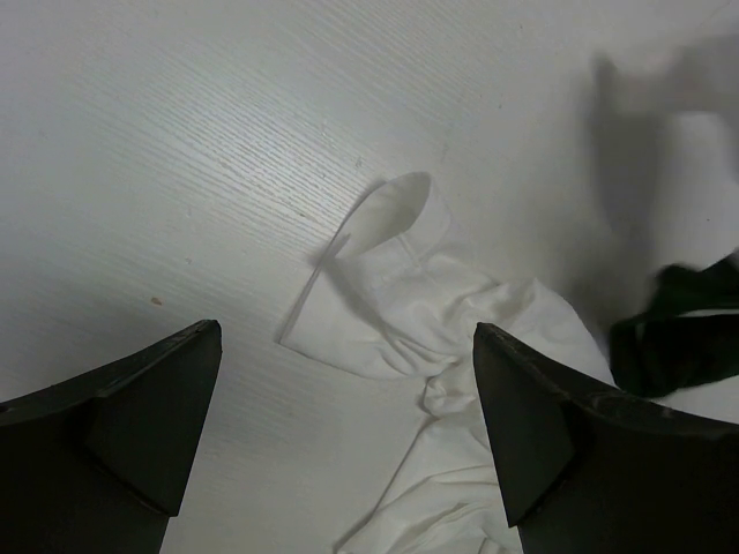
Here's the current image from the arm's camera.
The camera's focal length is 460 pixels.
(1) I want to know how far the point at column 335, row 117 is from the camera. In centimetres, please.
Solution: 28.9cm
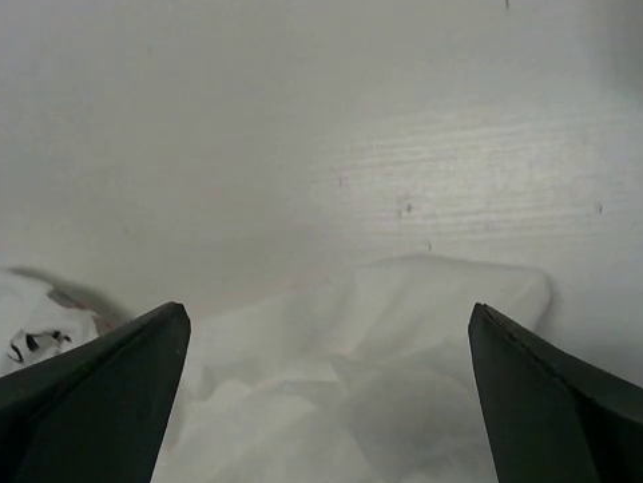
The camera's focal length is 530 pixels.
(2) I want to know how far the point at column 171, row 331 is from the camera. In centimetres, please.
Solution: 13.8cm
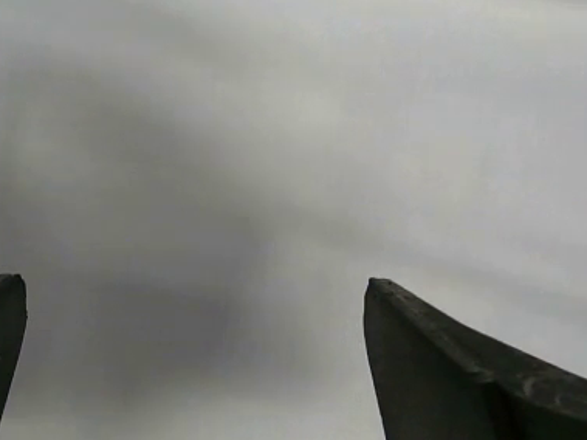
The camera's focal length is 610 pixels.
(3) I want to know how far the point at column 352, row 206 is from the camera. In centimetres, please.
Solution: 21.0cm
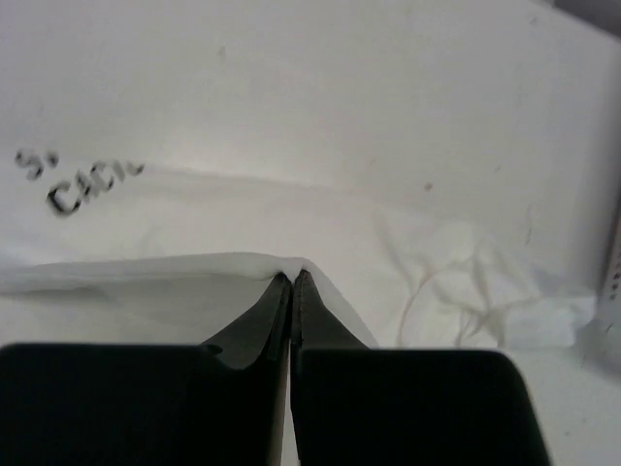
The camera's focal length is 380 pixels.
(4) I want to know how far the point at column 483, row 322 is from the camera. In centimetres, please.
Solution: 34.3cm
